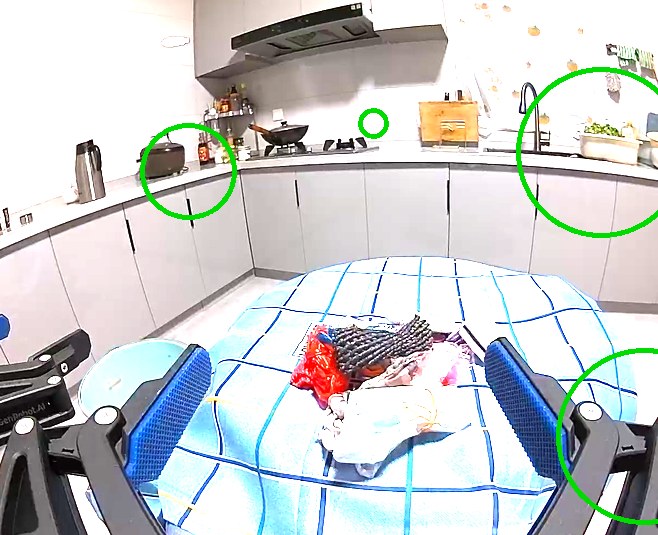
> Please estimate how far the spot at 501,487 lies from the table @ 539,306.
354 mm.
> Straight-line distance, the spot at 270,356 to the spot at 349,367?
156 mm.
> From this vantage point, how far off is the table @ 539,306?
481 mm.
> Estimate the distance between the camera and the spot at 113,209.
1234 mm.
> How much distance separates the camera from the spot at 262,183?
1922 mm.
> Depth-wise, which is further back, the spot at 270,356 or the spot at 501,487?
The spot at 270,356.
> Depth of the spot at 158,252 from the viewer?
1503 mm.
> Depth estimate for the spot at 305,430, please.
325 mm.
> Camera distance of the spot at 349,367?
344 mm.
